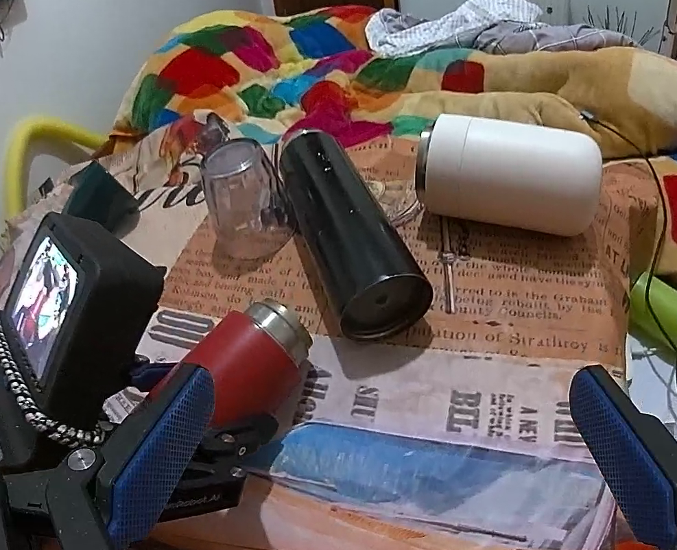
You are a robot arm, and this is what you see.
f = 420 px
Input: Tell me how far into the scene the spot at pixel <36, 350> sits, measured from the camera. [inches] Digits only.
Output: 4.7
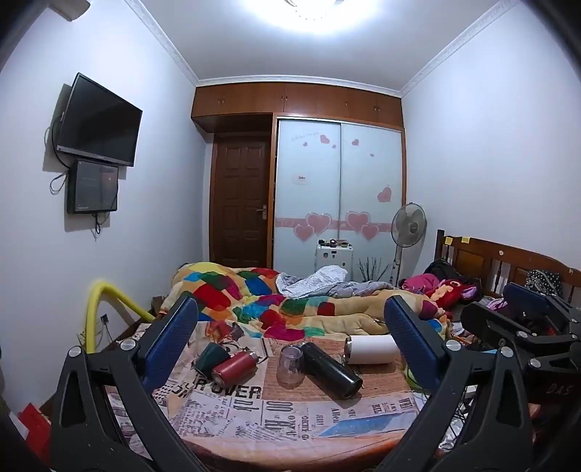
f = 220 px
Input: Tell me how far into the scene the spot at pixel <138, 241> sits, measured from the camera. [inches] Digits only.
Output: 58.8
